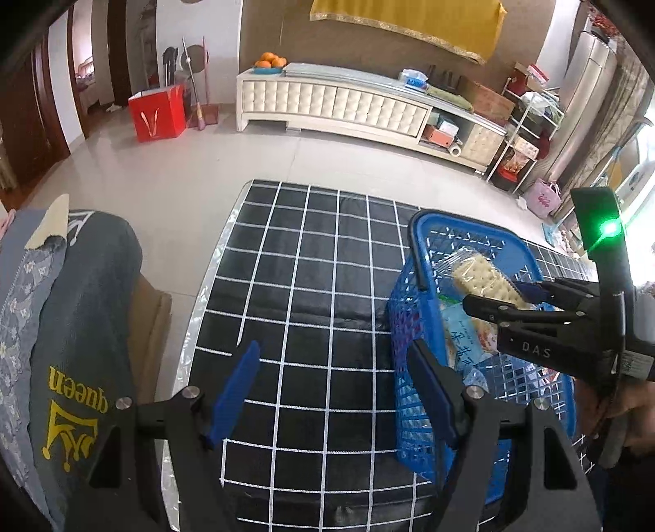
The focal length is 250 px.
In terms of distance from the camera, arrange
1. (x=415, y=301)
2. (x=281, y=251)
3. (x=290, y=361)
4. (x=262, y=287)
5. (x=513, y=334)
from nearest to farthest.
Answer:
(x=513, y=334) < (x=415, y=301) < (x=290, y=361) < (x=262, y=287) < (x=281, y=251)

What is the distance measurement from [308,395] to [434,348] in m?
0.148

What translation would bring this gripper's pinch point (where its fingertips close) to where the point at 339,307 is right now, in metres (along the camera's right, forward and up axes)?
(0.009, 0.171, -0.005)

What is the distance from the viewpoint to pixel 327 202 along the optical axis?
0.401 m

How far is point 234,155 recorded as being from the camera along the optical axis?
1175 millimetres

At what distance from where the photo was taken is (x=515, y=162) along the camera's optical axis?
130.0 centimetres

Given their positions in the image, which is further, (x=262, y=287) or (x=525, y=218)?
(x=525, y=218)

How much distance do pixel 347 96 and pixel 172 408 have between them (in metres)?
1.523

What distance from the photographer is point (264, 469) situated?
0.187 meters

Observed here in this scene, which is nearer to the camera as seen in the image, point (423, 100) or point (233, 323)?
point (233, 323)

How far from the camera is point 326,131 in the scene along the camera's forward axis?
134.9cm

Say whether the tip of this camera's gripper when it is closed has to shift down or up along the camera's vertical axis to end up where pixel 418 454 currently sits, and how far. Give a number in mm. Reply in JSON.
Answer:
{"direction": "down", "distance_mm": 120}

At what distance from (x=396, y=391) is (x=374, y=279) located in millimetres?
149

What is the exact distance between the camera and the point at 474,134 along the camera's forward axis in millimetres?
1259

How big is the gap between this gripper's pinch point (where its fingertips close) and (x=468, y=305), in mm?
128

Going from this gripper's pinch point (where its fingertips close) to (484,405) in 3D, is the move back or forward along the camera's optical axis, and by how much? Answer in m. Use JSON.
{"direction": "back", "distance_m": 0.069}

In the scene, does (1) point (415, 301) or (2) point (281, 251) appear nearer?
(1) point (415, 301)

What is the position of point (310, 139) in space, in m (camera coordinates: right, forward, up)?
(-0.132, 1.343, 0.810)

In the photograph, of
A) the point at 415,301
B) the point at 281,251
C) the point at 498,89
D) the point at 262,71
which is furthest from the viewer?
the point at 498,89

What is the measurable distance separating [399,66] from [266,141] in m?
1.029

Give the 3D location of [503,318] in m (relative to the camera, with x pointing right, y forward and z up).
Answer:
(0.121, 0.146, -0.031)

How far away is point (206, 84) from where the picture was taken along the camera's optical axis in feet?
4.020

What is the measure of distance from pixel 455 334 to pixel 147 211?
1228 millimetres

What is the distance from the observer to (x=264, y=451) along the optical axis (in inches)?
7.82

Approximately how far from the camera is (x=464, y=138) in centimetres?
132.1

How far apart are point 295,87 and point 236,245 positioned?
1.274 meters

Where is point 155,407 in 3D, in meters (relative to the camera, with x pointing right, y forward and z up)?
(-0.062, 0.063, -0.046)
